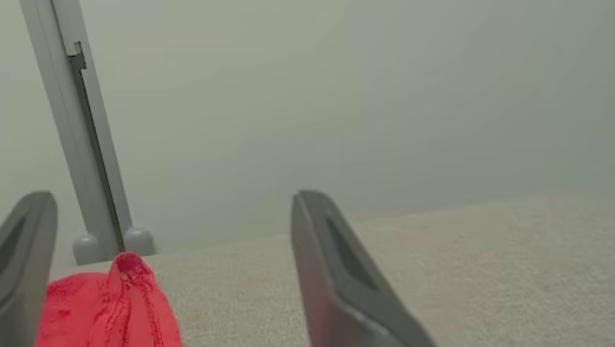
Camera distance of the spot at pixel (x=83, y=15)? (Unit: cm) 64.1
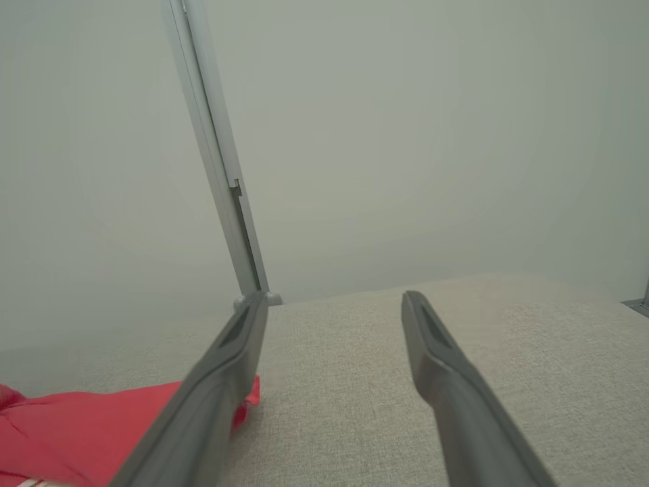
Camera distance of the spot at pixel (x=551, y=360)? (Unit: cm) 27.0
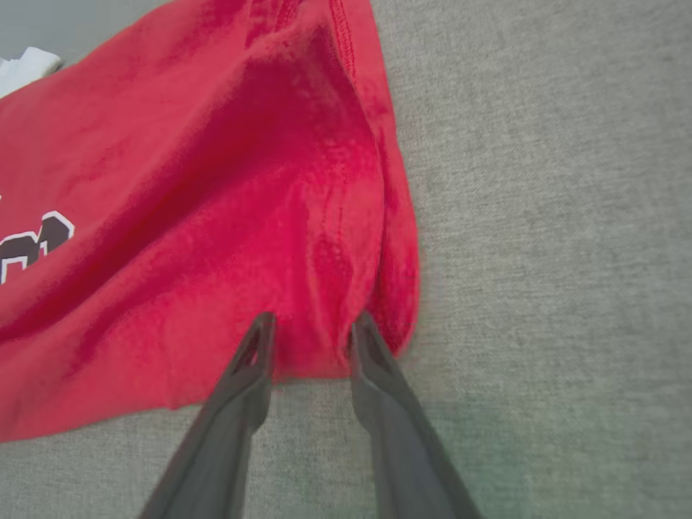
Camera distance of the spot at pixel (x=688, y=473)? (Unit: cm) 7.8
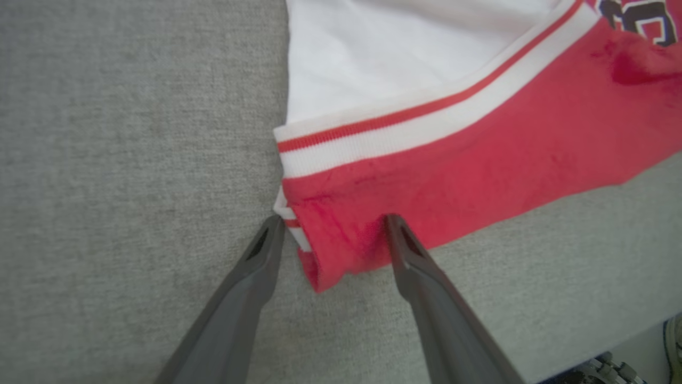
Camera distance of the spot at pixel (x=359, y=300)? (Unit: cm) 10.3
